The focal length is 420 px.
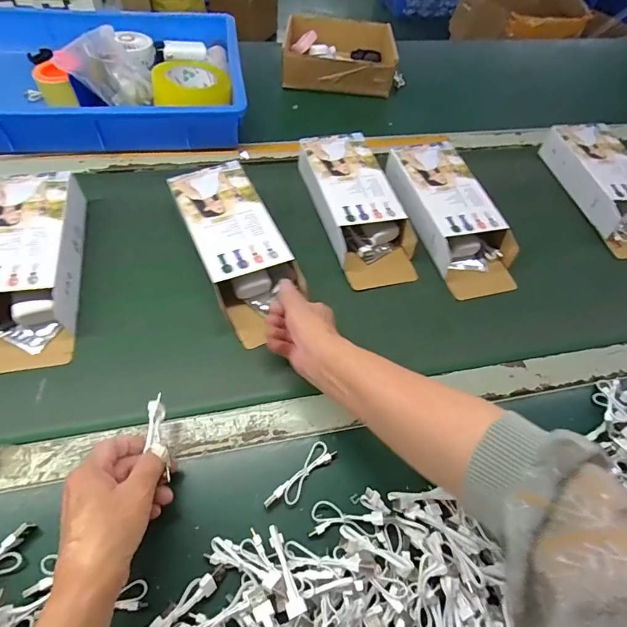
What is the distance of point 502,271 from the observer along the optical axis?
1.914 feet

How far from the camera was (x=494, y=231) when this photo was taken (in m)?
0.563

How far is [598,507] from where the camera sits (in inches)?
9.64

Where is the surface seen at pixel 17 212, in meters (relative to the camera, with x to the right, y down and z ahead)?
(-0.348, -0.119, 0.496)

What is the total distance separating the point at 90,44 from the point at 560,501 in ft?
2.784

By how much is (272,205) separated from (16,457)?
0.489 meters

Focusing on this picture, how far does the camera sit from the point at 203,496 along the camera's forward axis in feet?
1.275

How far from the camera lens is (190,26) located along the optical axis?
799 millimetres

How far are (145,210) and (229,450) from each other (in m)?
0.361

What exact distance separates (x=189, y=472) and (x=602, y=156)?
2.444ft

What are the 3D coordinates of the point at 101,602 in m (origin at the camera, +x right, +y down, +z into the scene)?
(-0.130, 0.177, 0.258)

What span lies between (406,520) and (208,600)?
178mm

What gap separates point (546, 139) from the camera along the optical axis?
71.7 cm

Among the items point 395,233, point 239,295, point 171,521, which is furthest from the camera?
point 395,233

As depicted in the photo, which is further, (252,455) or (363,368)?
(252,455)

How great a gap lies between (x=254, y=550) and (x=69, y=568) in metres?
0.146

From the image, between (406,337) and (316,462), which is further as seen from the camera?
(406,337)

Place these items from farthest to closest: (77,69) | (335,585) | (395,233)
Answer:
(77,69)
(395,233)
(335,585)

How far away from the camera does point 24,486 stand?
1.245ft

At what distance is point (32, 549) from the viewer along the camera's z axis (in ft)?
1.142

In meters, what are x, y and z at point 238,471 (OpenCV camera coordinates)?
(-0.072, 0.150, 0.401)

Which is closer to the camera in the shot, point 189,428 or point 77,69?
point 189,428

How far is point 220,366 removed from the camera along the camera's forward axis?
0.526 meters
